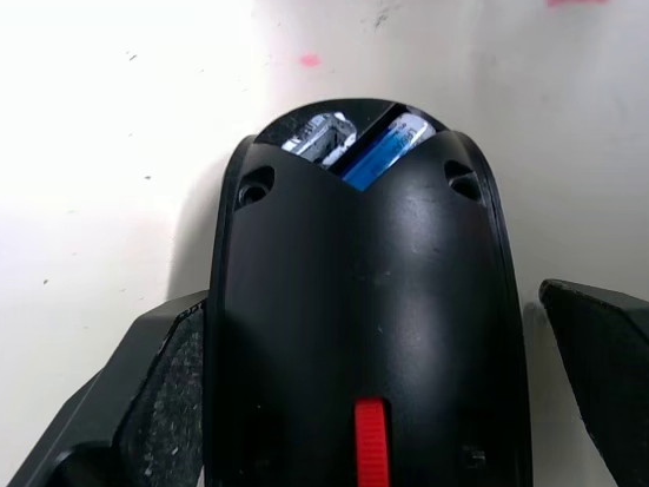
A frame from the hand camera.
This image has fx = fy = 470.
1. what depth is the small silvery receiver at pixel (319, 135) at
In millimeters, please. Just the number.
104
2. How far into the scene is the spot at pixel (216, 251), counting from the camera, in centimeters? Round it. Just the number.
9
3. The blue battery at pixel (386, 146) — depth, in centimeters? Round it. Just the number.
10
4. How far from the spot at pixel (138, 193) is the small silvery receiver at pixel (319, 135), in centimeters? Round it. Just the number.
5
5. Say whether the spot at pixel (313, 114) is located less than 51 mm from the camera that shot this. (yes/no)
No
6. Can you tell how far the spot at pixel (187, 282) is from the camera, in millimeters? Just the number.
112
